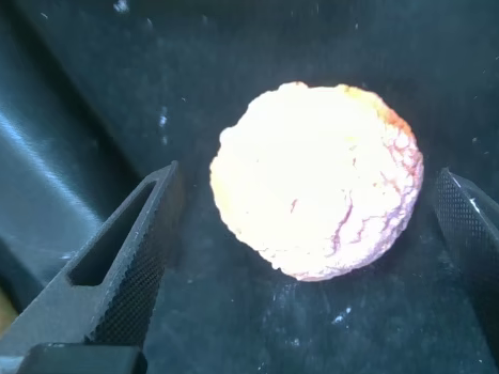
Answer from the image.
Operator: Camera distance of the round pinkish cream puff near [315, 183]? Answer in inches. Roughly is fine. Say it as you would aloud.
Robot: four inches
Operator: Teleop here, how wide is the round pinkish cream puff near [315, 183] so I can set the jaws? Answer in inches. Roughly is fine. Say it as you would aloud.
Robot: three inches
